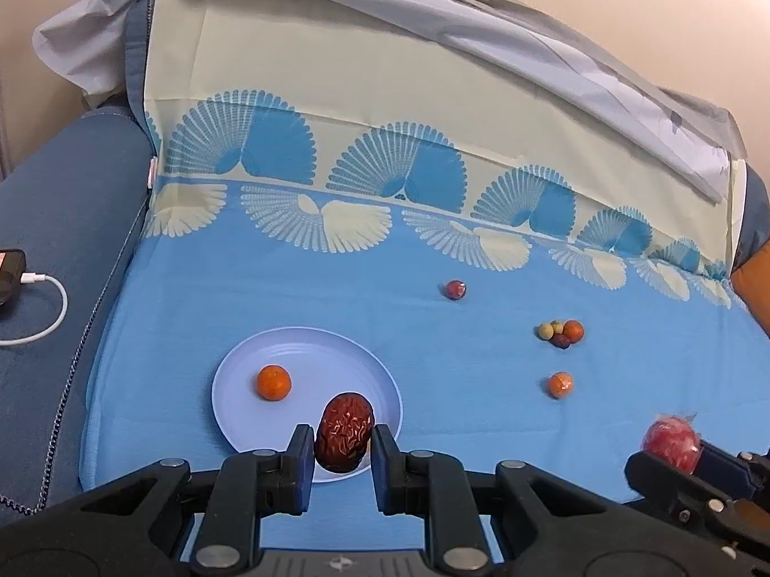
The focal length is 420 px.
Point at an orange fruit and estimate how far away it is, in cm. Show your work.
Position in the image: (273, 382)
Opposite edges: (256, 382), (291, 382)
Size in the image = 291 - 256 = 35 px
Actual size ≈ 3.7 cm
Depth = focal length * actual size / size in the image = 420 * 3.7 / 35 = 44.4 cm
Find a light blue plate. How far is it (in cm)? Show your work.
Position in the image: (327, 364)
Opposite edges: (211, 396), (391, 376)
Size in the image = sqrt((391 - 211)^2 + (396 - 376)^2) = 181 px
Actual size ≈ 20.0 cm
Depth = focal length * actual size / size in the image = 420 * 20.0 / 181 = 46.4 cm
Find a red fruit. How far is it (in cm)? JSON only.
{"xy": [669, 438], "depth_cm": 13.8}
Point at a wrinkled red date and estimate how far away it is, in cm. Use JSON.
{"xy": [342, 435], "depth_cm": 14.7}
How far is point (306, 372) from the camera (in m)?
0.476
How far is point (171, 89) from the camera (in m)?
0.581
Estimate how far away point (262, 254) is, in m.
0.629
